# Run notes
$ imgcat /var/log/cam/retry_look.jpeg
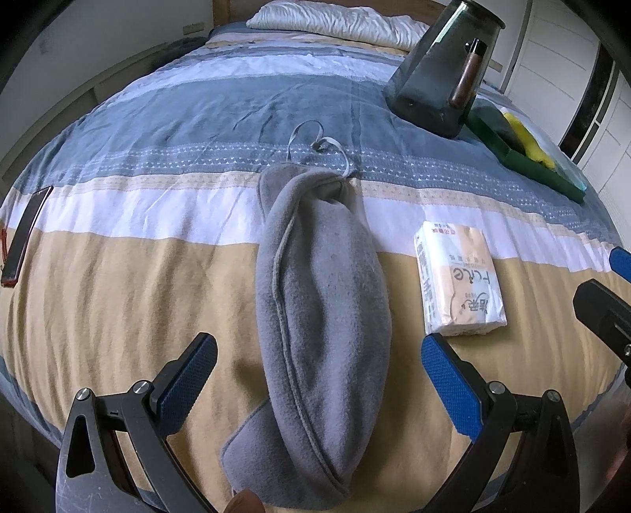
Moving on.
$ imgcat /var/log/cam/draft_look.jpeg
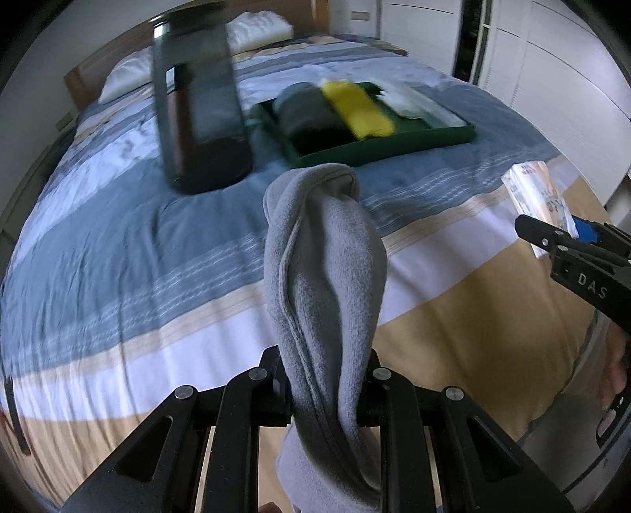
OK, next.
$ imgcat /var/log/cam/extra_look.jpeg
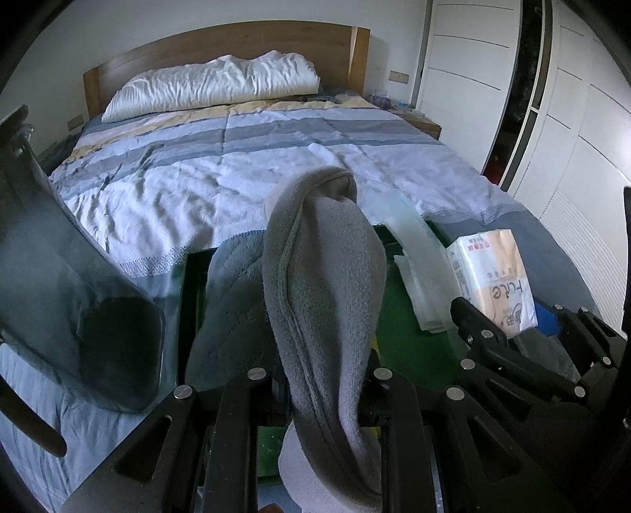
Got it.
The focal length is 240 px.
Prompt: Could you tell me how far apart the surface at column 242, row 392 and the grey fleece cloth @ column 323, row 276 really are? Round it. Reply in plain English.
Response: That's roughly 0.05 meters.

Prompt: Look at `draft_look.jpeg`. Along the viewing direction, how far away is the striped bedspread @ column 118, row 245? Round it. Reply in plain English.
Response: 0.22 meters.

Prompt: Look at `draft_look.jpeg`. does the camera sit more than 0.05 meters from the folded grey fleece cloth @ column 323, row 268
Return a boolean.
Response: True

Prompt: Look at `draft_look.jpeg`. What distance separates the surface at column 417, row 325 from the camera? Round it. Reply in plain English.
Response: Roughly 0.16 meters.

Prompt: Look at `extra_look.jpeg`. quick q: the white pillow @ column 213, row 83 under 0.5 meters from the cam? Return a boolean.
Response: False

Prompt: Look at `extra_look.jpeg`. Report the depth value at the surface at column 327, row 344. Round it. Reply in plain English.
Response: Depth: 0.08 meters.

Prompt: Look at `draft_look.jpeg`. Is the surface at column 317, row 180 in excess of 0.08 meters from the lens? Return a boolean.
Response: True

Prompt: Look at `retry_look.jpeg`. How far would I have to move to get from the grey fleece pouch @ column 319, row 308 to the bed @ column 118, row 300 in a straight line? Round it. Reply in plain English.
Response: Roughly 0.12 meters.

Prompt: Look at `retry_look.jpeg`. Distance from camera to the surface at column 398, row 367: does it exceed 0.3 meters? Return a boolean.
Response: False

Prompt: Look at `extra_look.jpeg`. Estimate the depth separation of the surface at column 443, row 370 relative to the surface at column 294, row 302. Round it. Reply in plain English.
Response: by 0.09 meters

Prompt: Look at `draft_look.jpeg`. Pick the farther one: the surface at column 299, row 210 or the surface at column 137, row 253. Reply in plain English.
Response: The surface at column 137, row 253.

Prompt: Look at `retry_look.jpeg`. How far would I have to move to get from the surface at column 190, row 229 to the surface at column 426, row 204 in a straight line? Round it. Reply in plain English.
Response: About 0.18 meters apart.

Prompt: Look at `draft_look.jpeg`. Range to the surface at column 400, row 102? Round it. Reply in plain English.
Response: Close to 0.30 meters.

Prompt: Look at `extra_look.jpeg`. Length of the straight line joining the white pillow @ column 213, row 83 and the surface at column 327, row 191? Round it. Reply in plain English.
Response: ~0.96 meters

